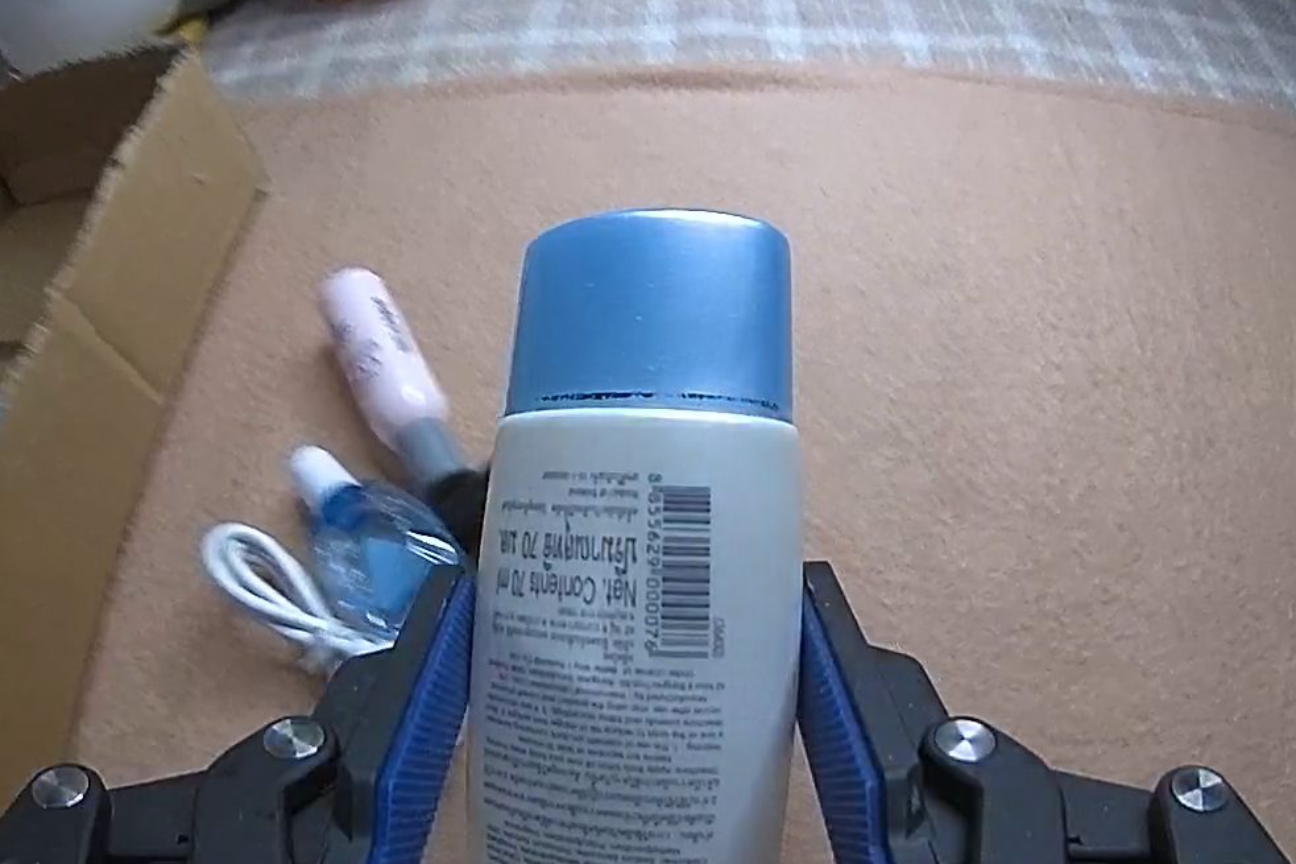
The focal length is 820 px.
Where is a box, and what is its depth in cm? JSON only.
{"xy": [40, 264], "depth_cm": 26.5}
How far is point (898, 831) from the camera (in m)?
0.067
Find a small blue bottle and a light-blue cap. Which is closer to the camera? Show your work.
Small blue bottle: pixel (376, 538), depth ≈ 18.6 cm
Light-blue cap: pixel (648, 306), depth ≈ 10.5 cm
Compare the depths: 10.5 < 18.6
Closer to the camera: light-blue cap
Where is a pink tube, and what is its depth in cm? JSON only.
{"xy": [384, 366], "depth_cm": 20.2}
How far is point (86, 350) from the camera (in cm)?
18.1
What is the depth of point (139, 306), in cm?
20.4
